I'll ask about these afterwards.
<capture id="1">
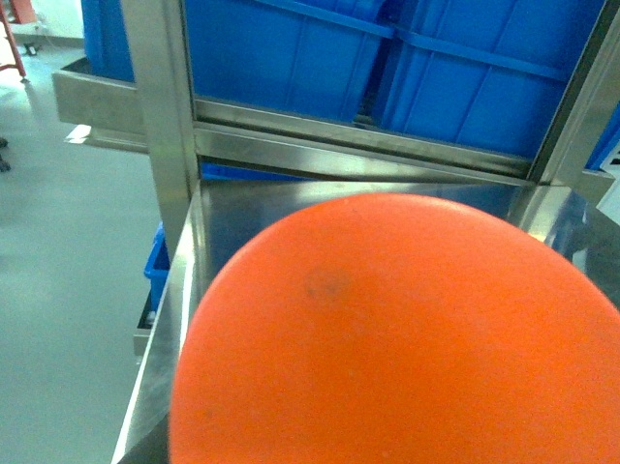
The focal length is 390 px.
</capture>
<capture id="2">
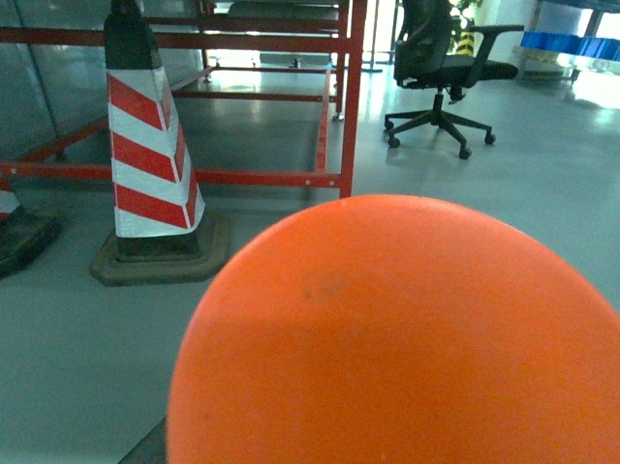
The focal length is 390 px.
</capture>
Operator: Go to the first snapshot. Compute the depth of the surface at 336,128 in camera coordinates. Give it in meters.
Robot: about 0.624 m
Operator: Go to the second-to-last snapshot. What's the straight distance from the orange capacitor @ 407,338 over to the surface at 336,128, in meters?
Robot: about 0.589 m
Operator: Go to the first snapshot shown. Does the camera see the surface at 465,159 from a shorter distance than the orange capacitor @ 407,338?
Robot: no
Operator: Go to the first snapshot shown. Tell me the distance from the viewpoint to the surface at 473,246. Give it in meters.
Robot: about 0.077 m
